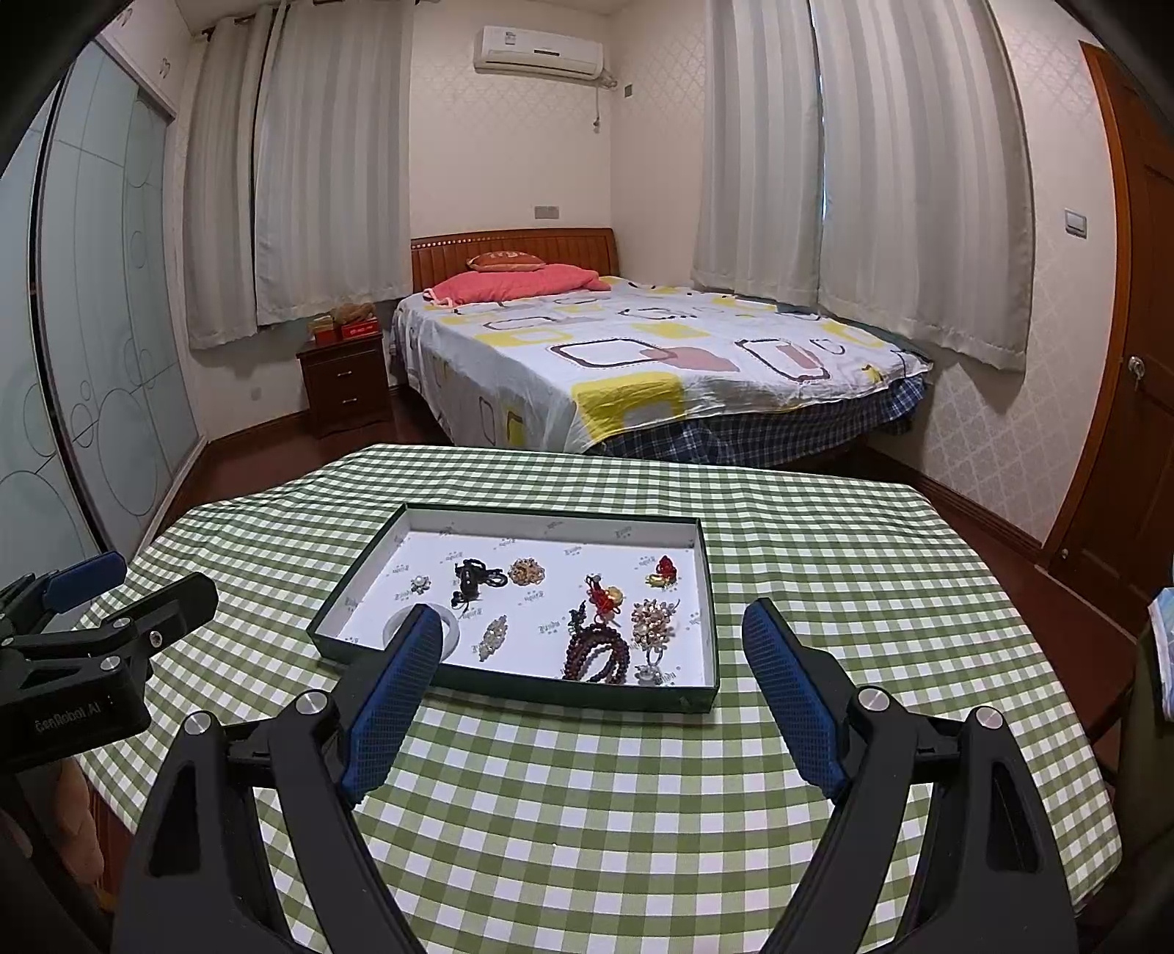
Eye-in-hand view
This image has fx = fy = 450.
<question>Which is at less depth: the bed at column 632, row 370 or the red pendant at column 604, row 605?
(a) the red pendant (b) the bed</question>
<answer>(a)</answer>
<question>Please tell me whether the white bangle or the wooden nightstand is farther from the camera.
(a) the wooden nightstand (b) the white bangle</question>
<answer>(a)</answer>
